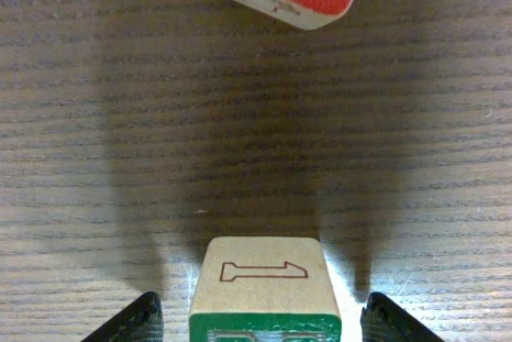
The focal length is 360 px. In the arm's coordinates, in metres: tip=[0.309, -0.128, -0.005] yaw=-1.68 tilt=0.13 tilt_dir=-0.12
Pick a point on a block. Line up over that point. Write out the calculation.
Block: pixel (265, 324)
Where the gripper would land: (256, 297)
Offset right in the image ≈ 0.002 m
Offset up in the image ≈ 0.016 m, ignoring height (the point only appears below the landing spot because of the viewpoint)
Image right, in the arm's axes = (cos(yaw), sin(yaw)) = (cos(-1.68), sin(-1.68)) = (-0.109, -0.994)
Image up, in the arm's axes = (-sin(yaw), cos(yaw)) = (0.994, -0.109)
Move = offset right × image right + offset up × image up = 0.002 × (-0.109, -0.994) + 0.016 × (0.994, -0.109) = (0.016, -0.004) m
New position = tip + move = (0.309, -0.128) + (0.016, -0.004) = (0.325, -0.132) m
Length of the move = √(0.016² + (-0.004)²) = 0.016 m
Lined up to begin with (within 0.02 m)? 0.016 < 0.02, so yes
